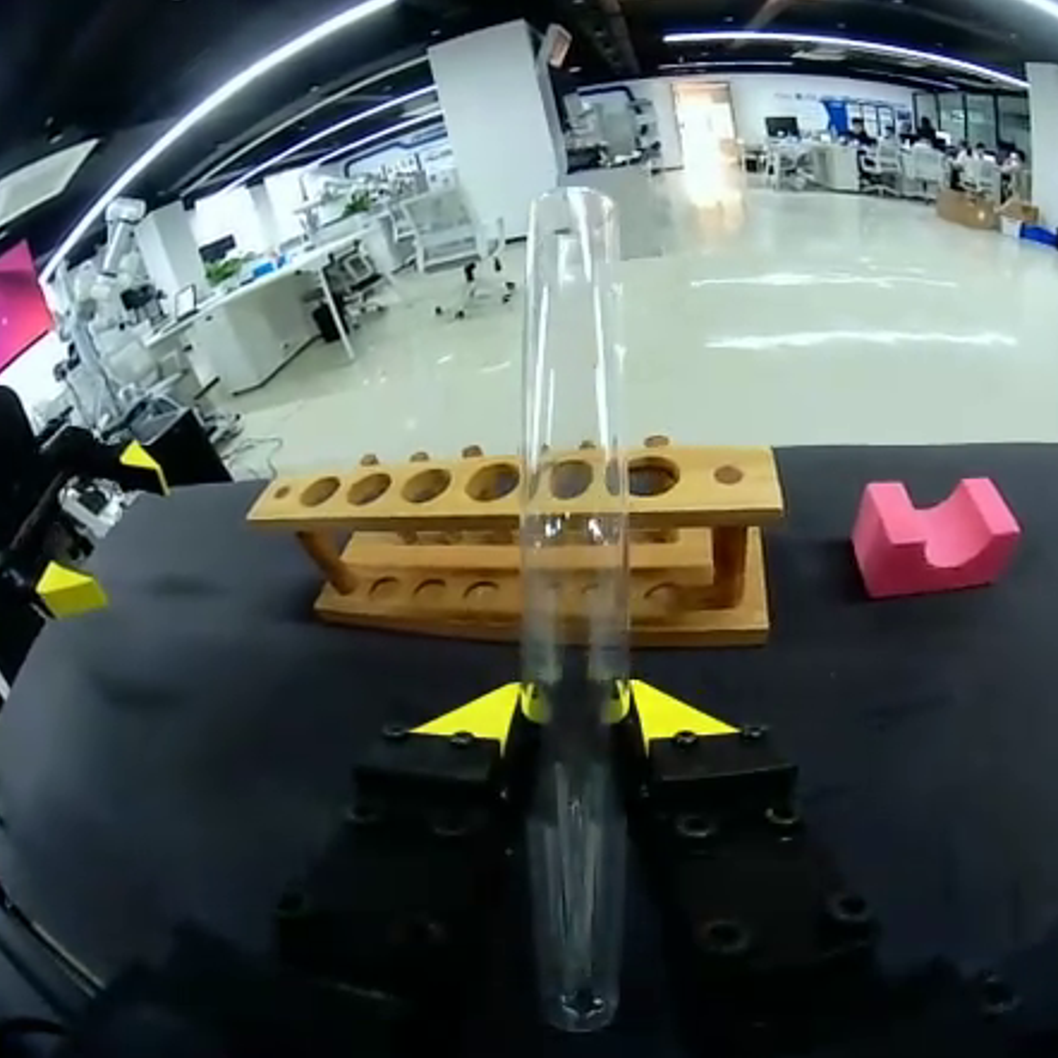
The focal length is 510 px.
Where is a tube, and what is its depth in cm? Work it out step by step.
Location: (575, 654)
Edge pixels: (521, 611), (627, 609)
Apparent size = sqrt((627 - 521)^2 + (611 - 609)^2) = 106 px
True size: about 2.0 cm
Distance from the camera = focal length * true size / apparent size = 510 * 2.0 / 106 = 9.6 cm
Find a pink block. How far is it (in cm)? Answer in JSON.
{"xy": [958, 544], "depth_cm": 19.9}
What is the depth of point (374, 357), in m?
2.83
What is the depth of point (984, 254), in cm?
305.3
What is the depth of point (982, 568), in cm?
19.3
